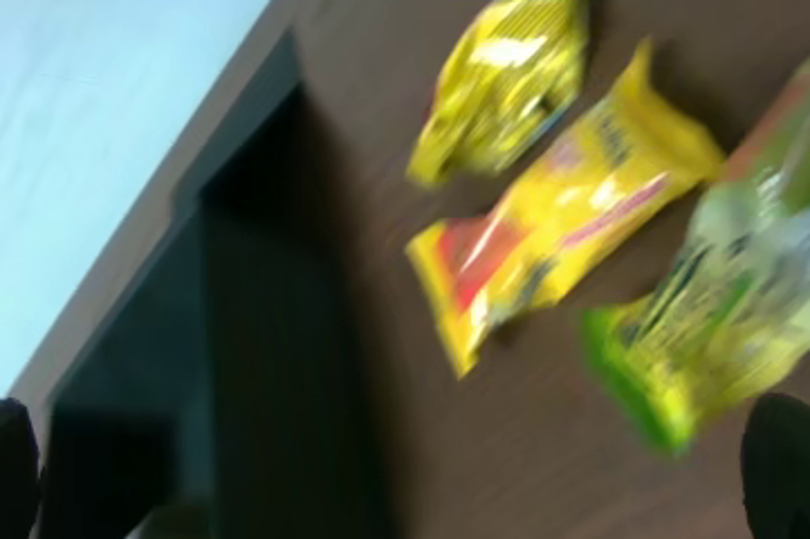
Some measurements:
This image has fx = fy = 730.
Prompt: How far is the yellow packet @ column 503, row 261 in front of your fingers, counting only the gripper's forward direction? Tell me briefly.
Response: Looks like 15.6 cm.

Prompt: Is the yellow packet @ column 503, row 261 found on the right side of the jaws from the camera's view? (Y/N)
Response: Y

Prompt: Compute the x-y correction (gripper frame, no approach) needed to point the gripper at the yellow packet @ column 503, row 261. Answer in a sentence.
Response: It's 4.4 cm right and 6.2 cm down in the gripper's frame.

